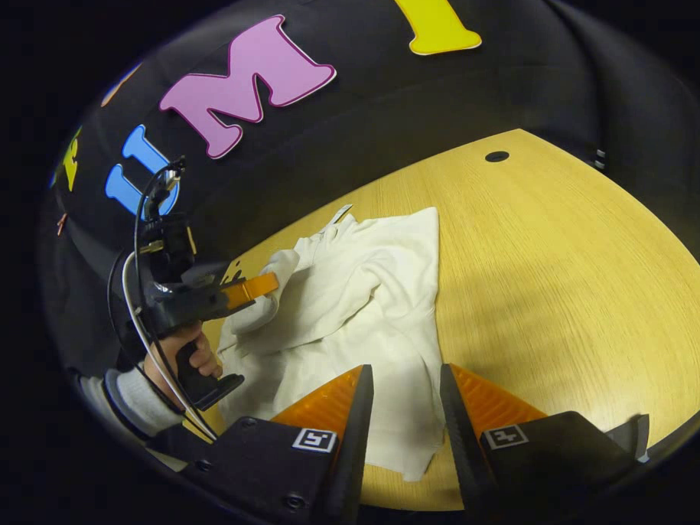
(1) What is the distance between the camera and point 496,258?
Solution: about 27.4 centimetres
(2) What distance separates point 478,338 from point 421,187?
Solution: about 39.4 centimetres
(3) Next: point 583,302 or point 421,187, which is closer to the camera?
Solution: point 583,302
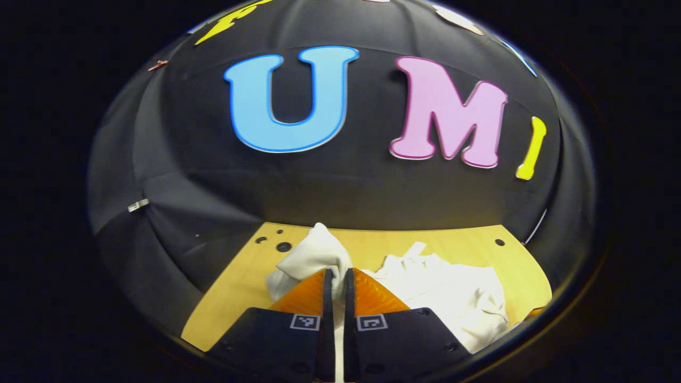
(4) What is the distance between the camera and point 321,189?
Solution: about 48.9 centimetres
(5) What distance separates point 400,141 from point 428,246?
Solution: about 41.1 centimetres
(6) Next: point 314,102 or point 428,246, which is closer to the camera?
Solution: point 314,102
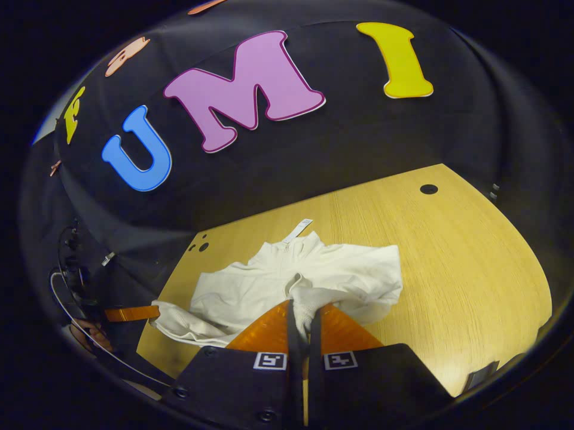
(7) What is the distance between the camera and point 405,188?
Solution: about 51.5 centimetres
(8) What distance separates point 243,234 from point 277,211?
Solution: about 16.0 centimetres
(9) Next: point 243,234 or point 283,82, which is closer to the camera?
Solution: point 283,82
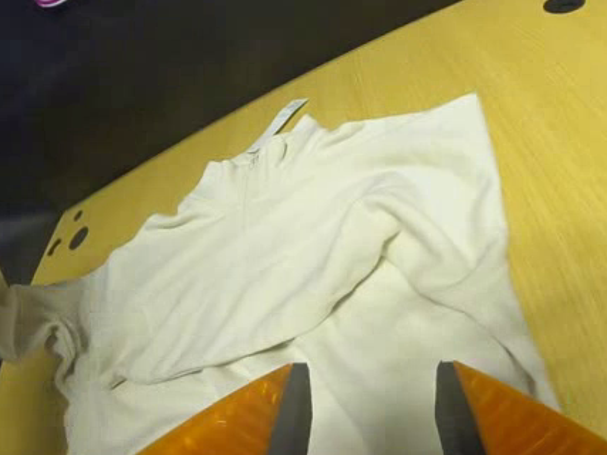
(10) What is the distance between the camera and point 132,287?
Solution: about 51.7 centimetres
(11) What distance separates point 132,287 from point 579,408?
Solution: about 47.3 centimetres
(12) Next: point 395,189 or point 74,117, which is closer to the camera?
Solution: point 395,189
